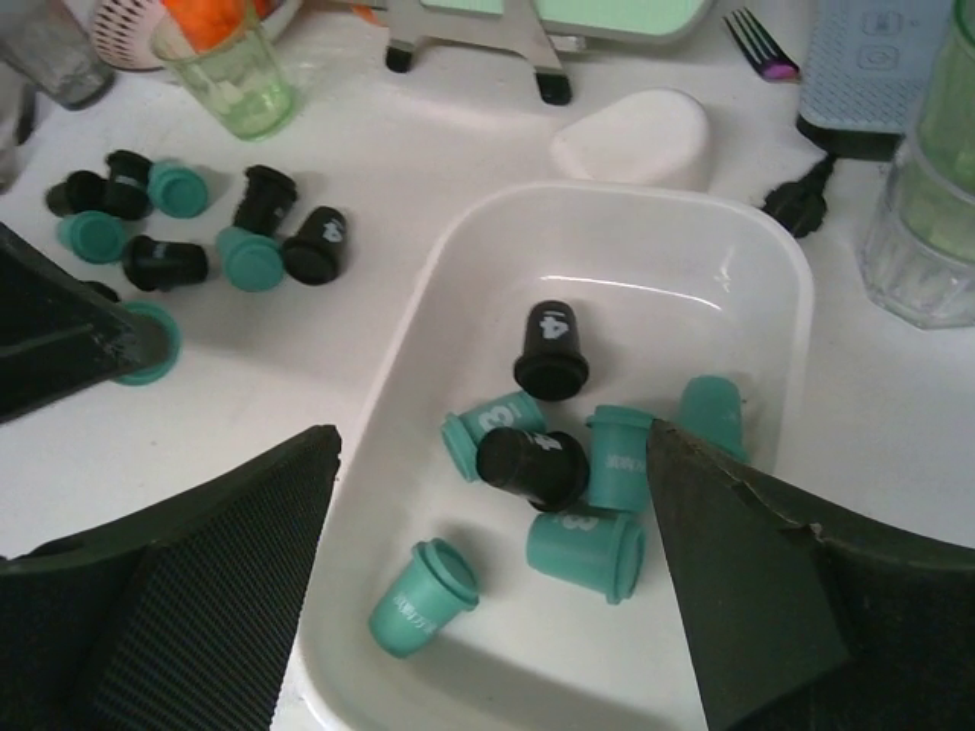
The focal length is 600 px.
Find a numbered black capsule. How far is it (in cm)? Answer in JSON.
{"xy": [550, 369], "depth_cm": 28.1}
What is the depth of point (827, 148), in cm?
30.7
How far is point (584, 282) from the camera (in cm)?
32.5
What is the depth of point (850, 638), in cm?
6.5
